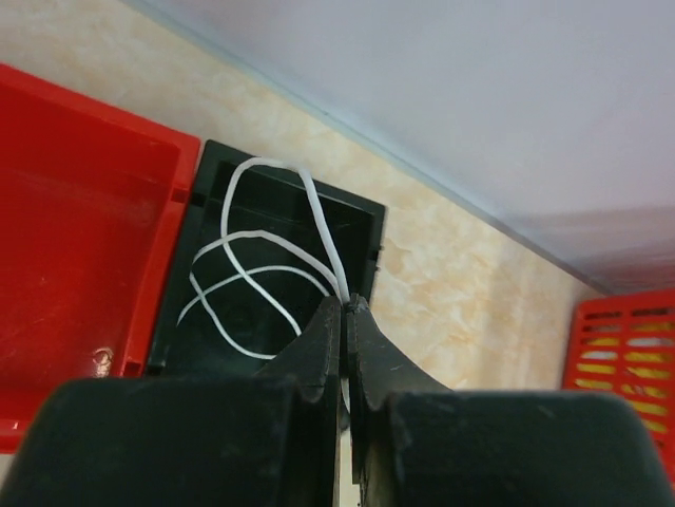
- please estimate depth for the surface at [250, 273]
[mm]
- 302 millimetres
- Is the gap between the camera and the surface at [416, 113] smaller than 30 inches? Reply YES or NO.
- YES
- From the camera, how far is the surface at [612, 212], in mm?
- 378 millimetres
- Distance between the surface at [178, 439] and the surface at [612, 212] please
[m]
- 0.438 metres
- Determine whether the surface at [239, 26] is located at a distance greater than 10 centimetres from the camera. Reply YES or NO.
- YES
